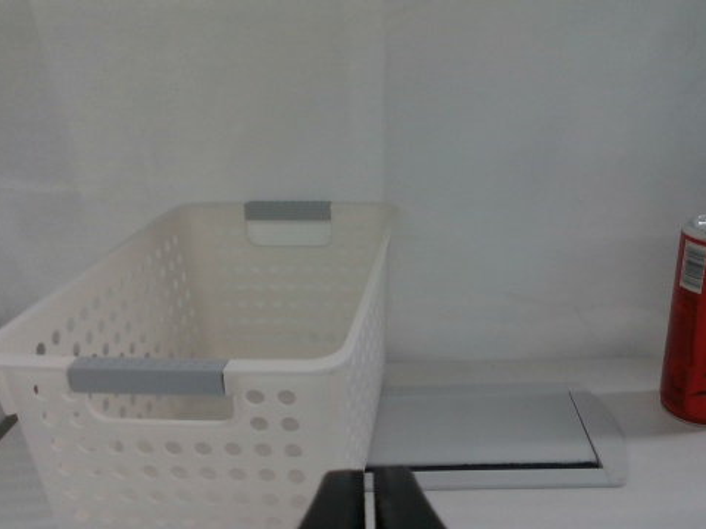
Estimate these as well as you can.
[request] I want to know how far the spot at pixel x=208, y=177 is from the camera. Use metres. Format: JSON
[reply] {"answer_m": 0.535}
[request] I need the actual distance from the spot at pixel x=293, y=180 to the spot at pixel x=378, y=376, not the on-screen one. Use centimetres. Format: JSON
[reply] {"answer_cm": 16.7}
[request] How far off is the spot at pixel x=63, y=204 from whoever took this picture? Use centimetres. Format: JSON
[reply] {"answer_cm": 56.6}
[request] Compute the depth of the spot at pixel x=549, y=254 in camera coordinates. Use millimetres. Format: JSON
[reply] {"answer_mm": 534}
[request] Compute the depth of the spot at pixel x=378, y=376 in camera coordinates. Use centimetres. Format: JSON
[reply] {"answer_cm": 49.9}
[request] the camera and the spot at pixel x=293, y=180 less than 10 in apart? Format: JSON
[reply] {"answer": false}
